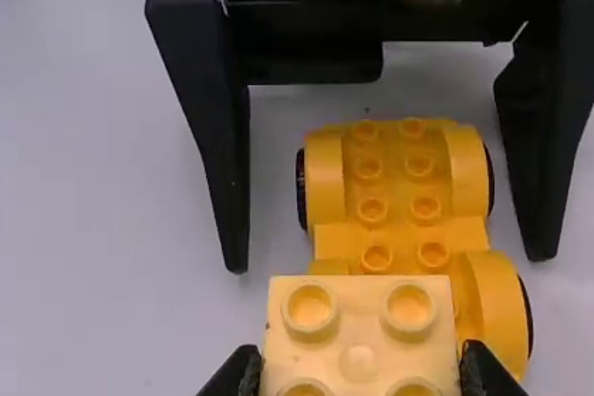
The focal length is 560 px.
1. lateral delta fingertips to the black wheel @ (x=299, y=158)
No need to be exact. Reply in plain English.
2 cm left to line up with the black wheel @ (x=299, y=158).
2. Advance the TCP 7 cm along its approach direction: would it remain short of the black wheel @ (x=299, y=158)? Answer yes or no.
yes
